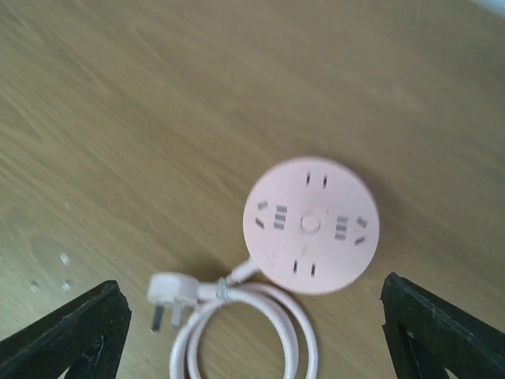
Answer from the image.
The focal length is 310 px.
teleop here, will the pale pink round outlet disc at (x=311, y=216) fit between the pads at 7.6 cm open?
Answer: nope
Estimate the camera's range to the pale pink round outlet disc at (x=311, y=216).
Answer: 8.9 in
